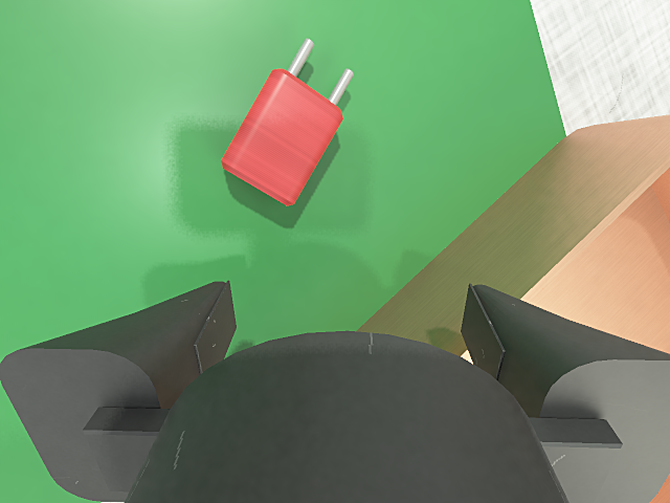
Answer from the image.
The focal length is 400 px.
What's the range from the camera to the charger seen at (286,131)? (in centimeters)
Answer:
15 cm
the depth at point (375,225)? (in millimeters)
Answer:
185 mm
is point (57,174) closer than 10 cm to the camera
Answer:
no
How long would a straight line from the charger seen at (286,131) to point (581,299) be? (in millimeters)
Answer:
186 mm
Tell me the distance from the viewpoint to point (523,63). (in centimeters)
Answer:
19 cm
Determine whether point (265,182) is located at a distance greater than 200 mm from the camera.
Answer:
no
